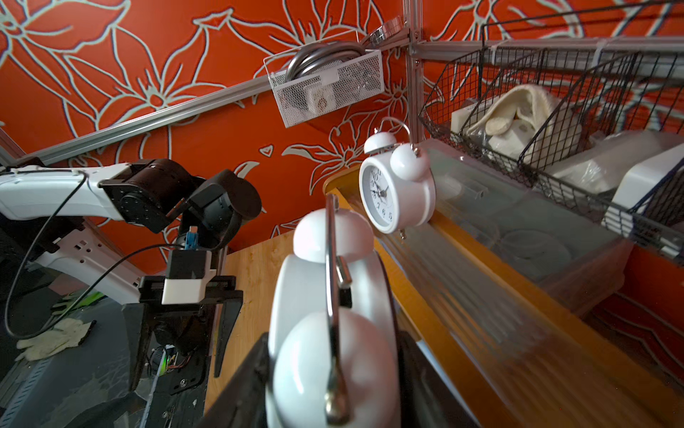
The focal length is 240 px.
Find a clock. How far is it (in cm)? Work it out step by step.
Position in the image: (395, 174)
Opposite edges: (384, 132), (406, 227)
Size in pixels = √((406 - 384)² + (227 - 132)²) = 98 px
Actual size ≈ 9.6 cm
Depth = focal length × actual size / size in pixels = 240 × 9.6 / 98 = 23.5 cm
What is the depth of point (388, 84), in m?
0.725
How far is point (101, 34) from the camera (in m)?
0.508
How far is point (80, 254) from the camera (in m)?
0.384
